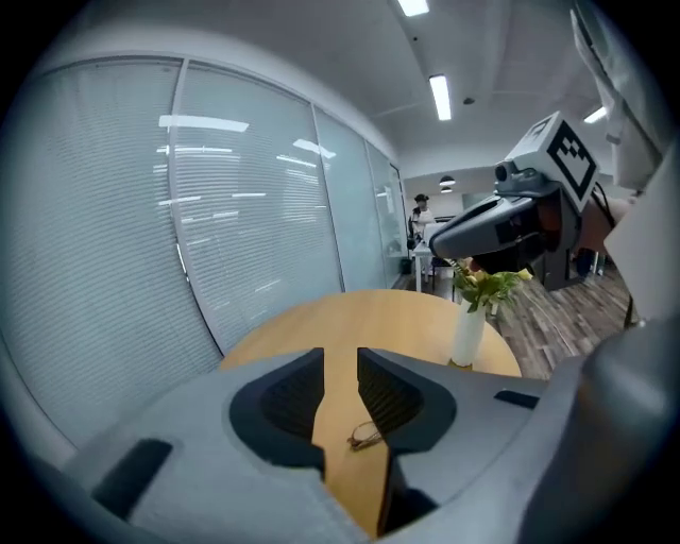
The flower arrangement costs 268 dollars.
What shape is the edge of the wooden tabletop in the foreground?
Rounded
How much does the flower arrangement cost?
268 dollars
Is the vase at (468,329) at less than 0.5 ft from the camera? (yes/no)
no
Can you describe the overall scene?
A wide-angle view from a gripper looks over a rounded wooden table in an office-like room, with a white vase of greenery on it and a small item near the jaws. Another gripper carrying a black-and-white marker reaches in from the right. Glass partitions with blinds line the left side, and a person is visible in the background.
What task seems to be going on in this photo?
A second gripper seems to be handling or arranging the flowers and greenery at the white vase.
